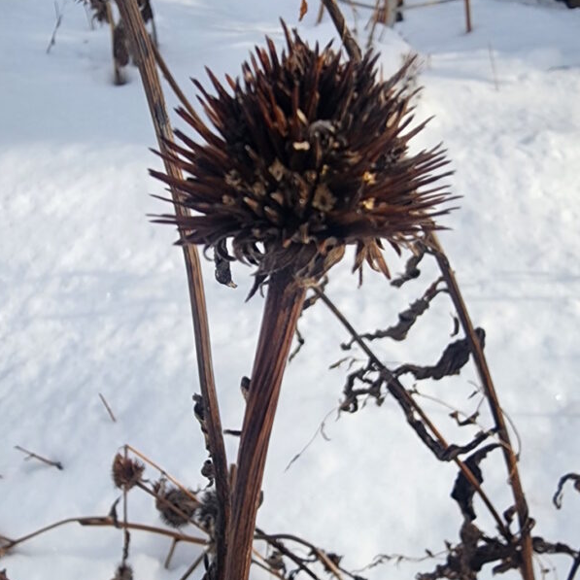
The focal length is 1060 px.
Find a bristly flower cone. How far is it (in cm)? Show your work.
Position in the image: (306, 164)
Endpoints: (154, 174), (443, 160)
Apparent span = sqrt((443 - 154)^2 + (174 - 160)^2) = 289 px
Physical span: about 3.7 cm
Distance = focal length * physical span / apparent span = 1060 * 3.7 / 289 = 13.6 cm
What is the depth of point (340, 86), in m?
0.14
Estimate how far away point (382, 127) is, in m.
0.14
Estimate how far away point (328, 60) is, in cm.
14.2
